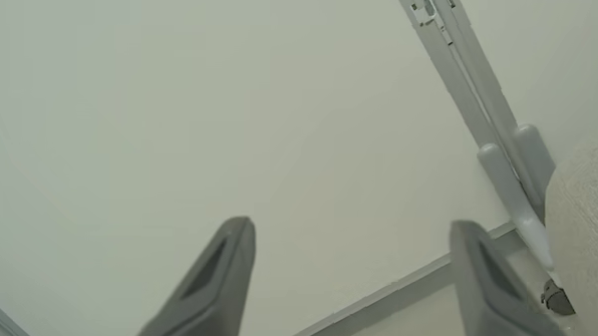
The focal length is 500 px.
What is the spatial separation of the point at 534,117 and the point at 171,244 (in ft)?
2.235

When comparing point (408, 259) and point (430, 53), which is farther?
point (408, 259)

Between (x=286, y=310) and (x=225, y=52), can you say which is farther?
(x=286, y=310)

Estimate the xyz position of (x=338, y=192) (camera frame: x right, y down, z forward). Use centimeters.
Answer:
(7.1, 4.4, 87.3)

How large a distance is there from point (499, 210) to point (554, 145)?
14.6 cm

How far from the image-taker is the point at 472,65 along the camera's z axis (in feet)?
2.544

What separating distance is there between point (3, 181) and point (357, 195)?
625 mm

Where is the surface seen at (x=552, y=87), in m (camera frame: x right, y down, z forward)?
(0.412, -0.131, 0.776)

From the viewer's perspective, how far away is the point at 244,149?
85.5 centimetres

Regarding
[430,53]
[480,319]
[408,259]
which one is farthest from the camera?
[408,259]

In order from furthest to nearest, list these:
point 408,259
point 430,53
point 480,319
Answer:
point 408,259 > point 430,53 > point 480,319

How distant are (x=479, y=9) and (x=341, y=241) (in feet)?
1.499

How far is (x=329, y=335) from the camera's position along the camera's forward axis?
1.047 metres

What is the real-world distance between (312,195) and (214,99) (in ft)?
0.769

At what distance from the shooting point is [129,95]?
830mm

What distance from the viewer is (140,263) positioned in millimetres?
946

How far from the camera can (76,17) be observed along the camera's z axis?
0.787 m

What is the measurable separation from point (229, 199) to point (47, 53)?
0.370m

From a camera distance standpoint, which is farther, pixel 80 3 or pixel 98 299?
pixel 98 299

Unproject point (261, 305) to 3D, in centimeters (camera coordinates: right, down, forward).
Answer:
(-7.3, 27.2, 96.6)

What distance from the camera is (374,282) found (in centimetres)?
93.5

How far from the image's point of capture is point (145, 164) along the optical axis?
2.864 ft

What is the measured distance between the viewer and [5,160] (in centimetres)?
88.0
